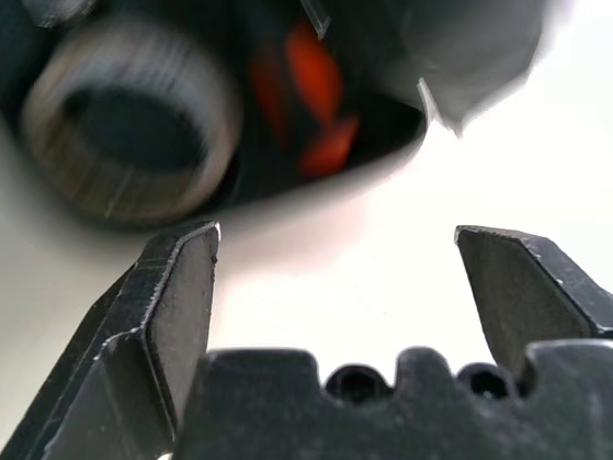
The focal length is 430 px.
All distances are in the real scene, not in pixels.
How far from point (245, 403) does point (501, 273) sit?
5.6cm

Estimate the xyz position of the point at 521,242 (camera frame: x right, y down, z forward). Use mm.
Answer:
(37, 2, 75)

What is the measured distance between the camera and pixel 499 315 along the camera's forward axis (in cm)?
8.5

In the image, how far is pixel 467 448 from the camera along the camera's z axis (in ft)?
0.147

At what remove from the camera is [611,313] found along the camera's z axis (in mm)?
60

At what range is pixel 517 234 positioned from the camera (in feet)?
0.258

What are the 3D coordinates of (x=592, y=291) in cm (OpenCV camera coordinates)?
(4.2, 0.9, 6.4)

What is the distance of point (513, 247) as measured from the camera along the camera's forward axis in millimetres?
77

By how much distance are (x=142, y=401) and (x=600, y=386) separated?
0.059 metres

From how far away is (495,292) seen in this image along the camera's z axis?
0.086 meters

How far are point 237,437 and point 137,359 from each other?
2.1 cm

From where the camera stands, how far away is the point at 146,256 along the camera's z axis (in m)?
0.073

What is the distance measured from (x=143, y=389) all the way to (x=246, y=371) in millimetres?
18

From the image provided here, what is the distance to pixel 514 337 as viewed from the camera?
3.10 inches

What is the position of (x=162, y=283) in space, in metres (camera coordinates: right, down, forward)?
(-0.022, 0.008, 0.066)

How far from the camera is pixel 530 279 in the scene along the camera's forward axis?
72 mm

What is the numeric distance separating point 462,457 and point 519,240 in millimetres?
44
